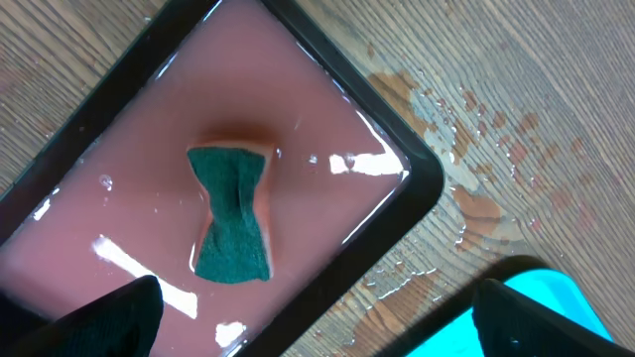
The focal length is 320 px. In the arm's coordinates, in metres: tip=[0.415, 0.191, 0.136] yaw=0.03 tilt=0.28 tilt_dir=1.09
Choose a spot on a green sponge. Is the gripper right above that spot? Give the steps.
Green sponge: pixel (228, 168)
Spot straight below the gripper: (290, 187)
Error right in the image ≈ -0.038 m
Error up in the image ≈ 0.019 m
Image right, in the arm's axes = (cos(yaw), sin(yaw)) = (cos(0.03), sin(0.03)) = (1.000, 0.030)
Image up, in the arm's axes = (-sin(yaw), cos(yaw)) = (-0.030, 1.000)
Move = error right * image right + error up * image up = -0.038 * (1.000, 0.030) + 0.019 * (-0.030, 1.000) = (-0.039, 0.018) m
Target = tip + move = (0.415, 0.191) + (-0.039, 0.018) = (0.376, 0.209) m
Distance to move = sqrt((-0.039)^2 + 0.018^2) = 0.043 m
Lined up (within 0.02 m)? 0.043 >= 0.02, so no
